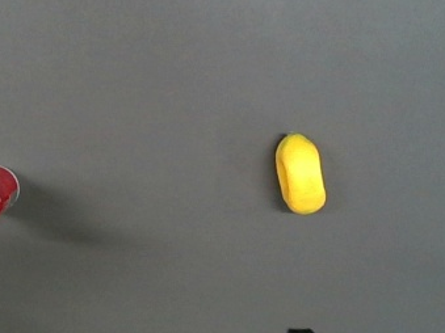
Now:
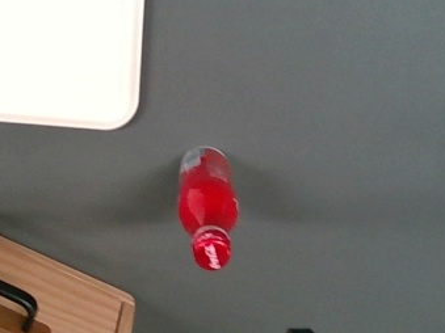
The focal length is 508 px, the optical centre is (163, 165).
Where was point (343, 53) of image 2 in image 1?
[119, 82]
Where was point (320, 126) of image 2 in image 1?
[103, 151]
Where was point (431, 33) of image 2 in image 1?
[199, 68]
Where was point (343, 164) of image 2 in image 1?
[127, 188]
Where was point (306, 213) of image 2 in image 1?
[96, 234]
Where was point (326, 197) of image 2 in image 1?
[113, 220]
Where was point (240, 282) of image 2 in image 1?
[38, 301]
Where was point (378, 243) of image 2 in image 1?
[168, 268]
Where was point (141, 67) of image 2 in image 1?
out of view
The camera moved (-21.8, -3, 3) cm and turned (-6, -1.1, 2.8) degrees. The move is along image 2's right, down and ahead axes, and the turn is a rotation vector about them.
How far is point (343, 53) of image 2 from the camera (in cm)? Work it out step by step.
Same point in image 1: (119, 82)
Lens distortion: small
With the camera's turn undone = (119, 82) rotated by (6, 1.1, -2.8) degrees = (123, 29)
Parallax in x = 123 - 343 = -220 px
Pixels from centre = 123 - 163 = -40 px
Depth = (focal length * move right - pixels from centre * move ahead) / parallax = (508 * (-21.8) - (-40) * 3) / (-220) = (-11074.4 - (-120)) / (-220) = -10954.4 / (-220) = 49.8 cm
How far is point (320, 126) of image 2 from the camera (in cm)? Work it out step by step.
Same point in image 1: (103, 151)
Lens distortion: small
With the camera's turn undone = (103, 151) rotated by (6, 1.1, -2.8) degrees = (111, 100)
Parallax in x = 111 - 320 = -209 px
Pixels from centre = 111 - 163 = -52 px
Depth = (focal length * move right - pixels from centre * move ahead) / parallax = (508 * (-21.8) - (-52) * 3) / (-209) = (-11074.4 - (-156)) / (-209) = -10918.4 / (-209) = 52.2 cm
